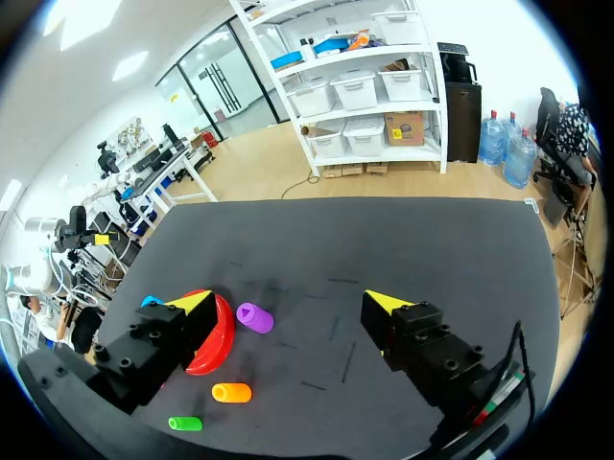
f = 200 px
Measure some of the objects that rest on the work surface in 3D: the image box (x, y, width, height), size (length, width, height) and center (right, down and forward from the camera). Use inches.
1. purple cup: [236, 303, 38, 31], [1.3, 1.3, 2.1], [-2.8, 5.2, 10.6] in

